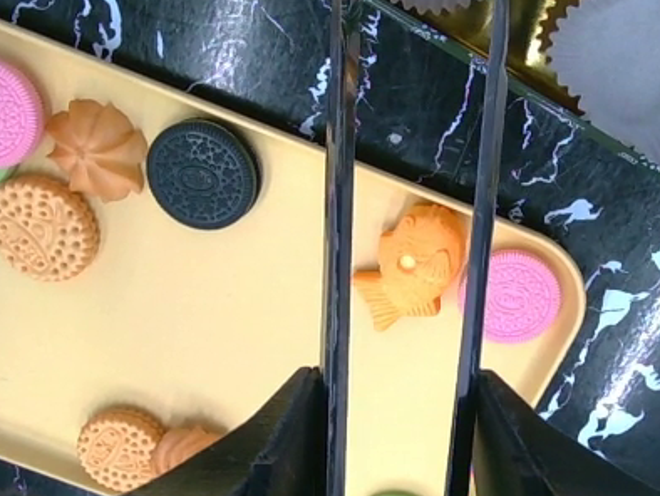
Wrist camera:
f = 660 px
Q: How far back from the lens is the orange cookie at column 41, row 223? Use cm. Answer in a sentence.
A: From the look of it, the orange cookie at column 41, row 223 is 28.7 cm from the camera.
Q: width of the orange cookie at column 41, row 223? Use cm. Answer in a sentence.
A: A grasp on the orange cookie at column 41, row 223 requires a jaw opening of about 4.8 cm.
